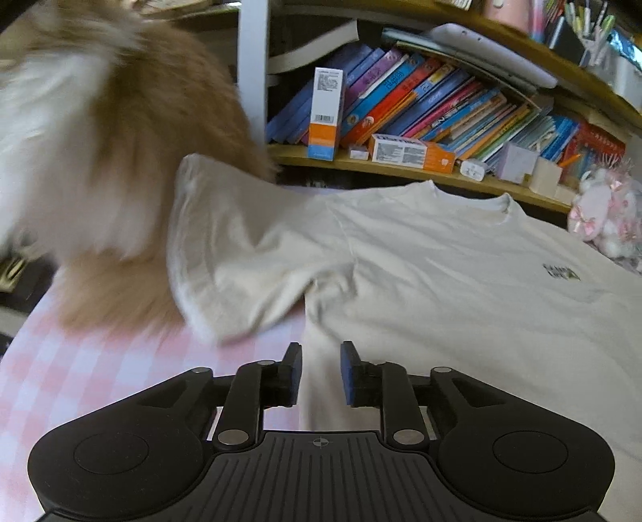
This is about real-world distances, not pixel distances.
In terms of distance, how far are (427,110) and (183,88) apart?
406 millimetres

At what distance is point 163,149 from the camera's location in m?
0.18

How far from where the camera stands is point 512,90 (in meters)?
0.37

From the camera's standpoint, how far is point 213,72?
207 mm

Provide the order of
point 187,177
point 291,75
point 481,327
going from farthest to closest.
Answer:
point 291,75 > point 481,327 > point 187,177

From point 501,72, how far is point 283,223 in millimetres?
427

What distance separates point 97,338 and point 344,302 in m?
0.21

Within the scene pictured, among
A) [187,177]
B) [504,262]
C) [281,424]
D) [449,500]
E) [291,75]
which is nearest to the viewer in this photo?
[449,500]

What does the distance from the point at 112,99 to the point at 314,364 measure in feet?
0.76

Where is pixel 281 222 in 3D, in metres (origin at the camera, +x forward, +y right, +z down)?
(0.322, -0.044, -0.058)

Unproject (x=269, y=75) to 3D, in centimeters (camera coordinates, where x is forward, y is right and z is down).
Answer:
(37.7, -8.0, -30.3)

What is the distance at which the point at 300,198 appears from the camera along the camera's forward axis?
0.38 m

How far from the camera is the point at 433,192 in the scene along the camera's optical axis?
413 millimetres

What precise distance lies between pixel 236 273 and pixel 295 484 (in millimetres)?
217

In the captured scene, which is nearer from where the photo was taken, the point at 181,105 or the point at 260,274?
the point at 181,105

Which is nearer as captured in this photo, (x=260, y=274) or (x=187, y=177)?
(x=187, y=177)

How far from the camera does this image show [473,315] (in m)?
0.25

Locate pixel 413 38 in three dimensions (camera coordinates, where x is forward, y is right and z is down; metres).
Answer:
(0.338, 0.141, -0.364)

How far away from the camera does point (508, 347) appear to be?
0.22m

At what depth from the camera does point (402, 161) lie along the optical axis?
0.44 meters

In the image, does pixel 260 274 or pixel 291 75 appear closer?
pixel 260 274

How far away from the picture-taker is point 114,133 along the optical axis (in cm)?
15.1

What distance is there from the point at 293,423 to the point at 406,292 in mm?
151
